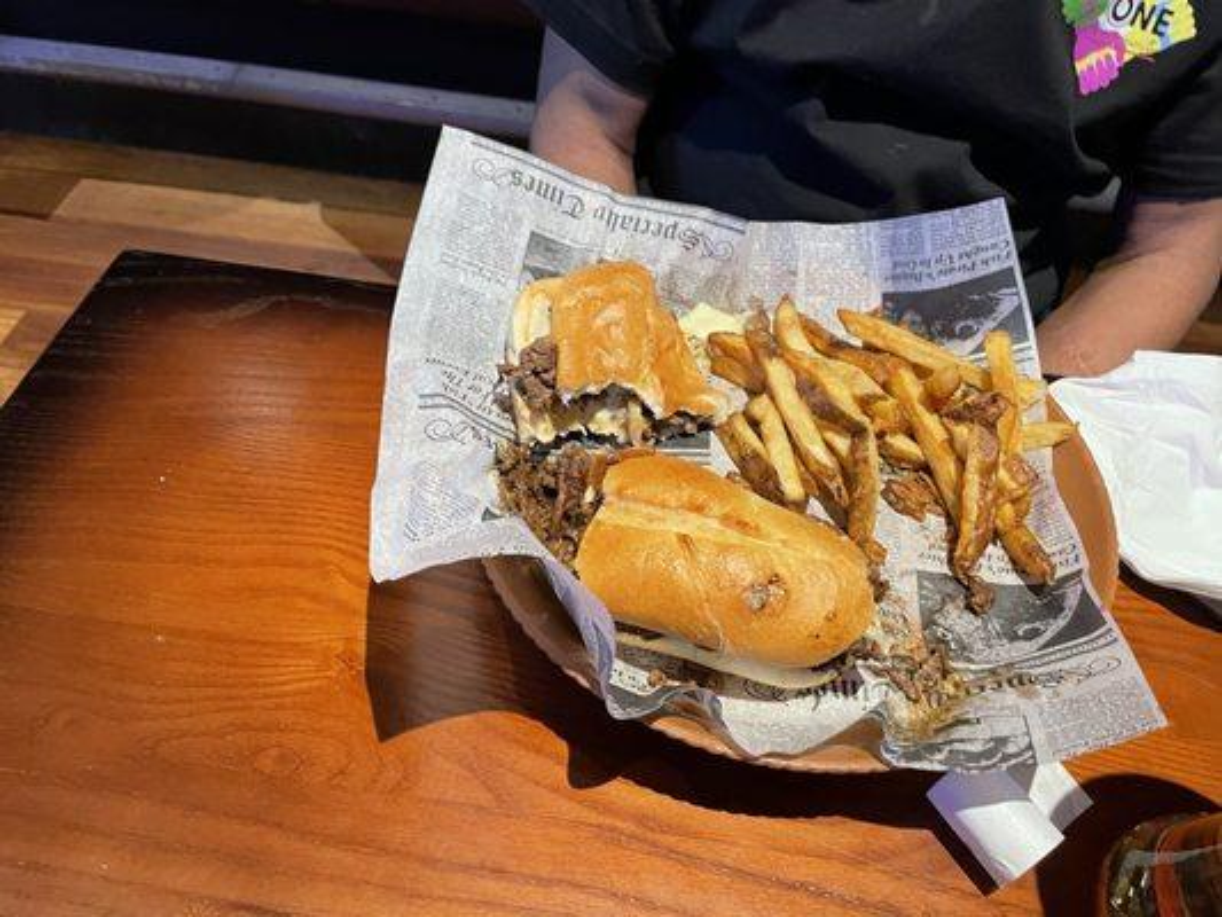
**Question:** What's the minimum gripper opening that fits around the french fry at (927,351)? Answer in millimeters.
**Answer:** approximately 10 millimeters

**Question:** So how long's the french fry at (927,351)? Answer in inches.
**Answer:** approximately 3.6 inches

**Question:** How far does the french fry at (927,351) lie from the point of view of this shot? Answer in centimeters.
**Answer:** approximately 58.7 centimeters

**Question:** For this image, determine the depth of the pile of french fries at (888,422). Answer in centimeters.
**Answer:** approximately 58.0 centimeters

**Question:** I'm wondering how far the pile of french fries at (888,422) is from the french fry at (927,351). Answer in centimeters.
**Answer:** approximately 3.5 centimeters

